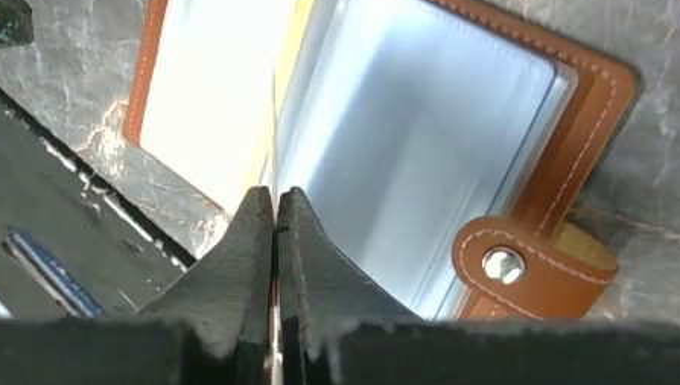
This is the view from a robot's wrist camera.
Q: What distance separates the point at <416, 303> from the camera in millimetres? Digits only.
A: 197
Q: Is the point at <260, 349> nearer to the camera than the point at <393, 303>, or the other way round?
A: point at <260, 349>
Q: Is the point at <294, 308> more in the foreground than the point at <527, 31>?
A: Yes.
Q: The point at <8, 162> or the point at <254, 312>, farther from camera?
A: point at <8, 162>
